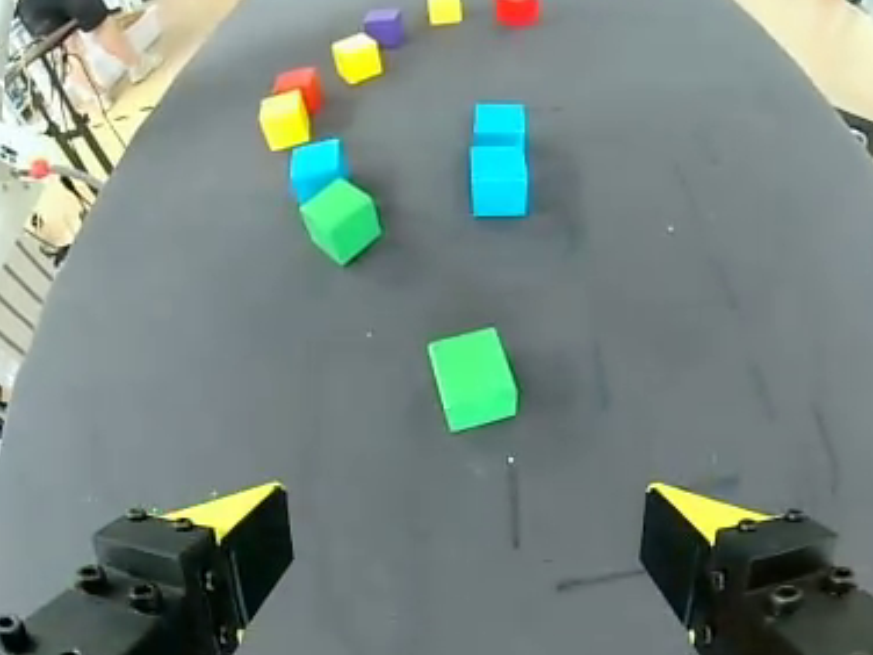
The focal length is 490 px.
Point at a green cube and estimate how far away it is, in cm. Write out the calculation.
Pixel: (472, 370)
Opposite edges: (462, 336), (487, 423)
Size in pixels = √((487 − 462)² + (423 − 336)²) = 91 px
Actual size ≈ 3.8 cm
Depth = focal length × actual size / size in pixels = 490 × 3.8 / 91 = 20.5 cm
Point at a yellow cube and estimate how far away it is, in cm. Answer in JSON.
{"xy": [358, 56], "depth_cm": 35.3}
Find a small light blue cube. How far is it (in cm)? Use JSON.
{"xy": [316, 163], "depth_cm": 26.7}
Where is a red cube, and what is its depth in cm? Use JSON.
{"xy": [518, 5], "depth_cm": 39.6}
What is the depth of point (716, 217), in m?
0.277
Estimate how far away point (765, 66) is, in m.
0.387
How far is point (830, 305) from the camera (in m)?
0.241
